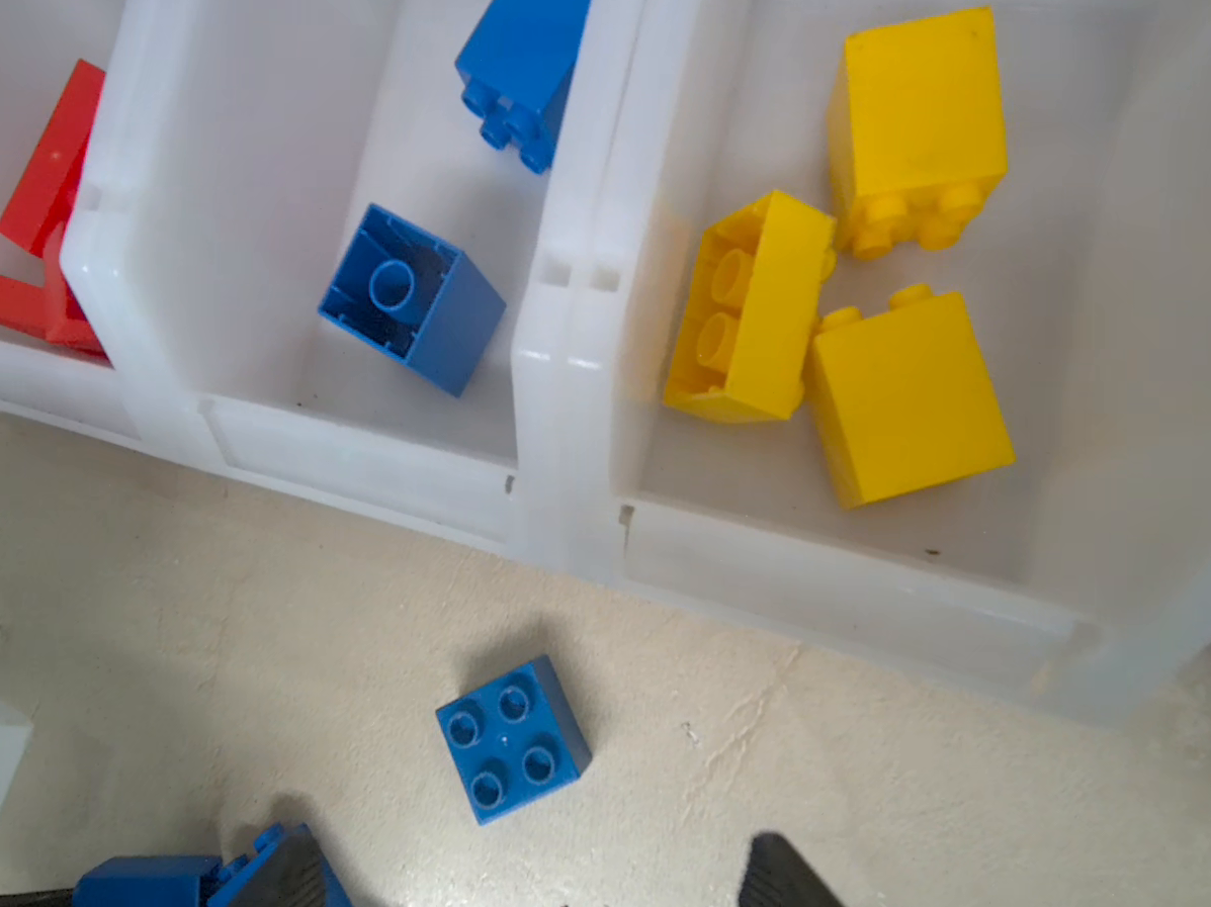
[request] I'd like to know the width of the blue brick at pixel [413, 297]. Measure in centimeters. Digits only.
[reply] 4.7
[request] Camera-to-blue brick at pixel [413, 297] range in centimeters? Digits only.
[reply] 18.6
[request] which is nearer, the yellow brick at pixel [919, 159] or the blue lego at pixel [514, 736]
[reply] yellow brick
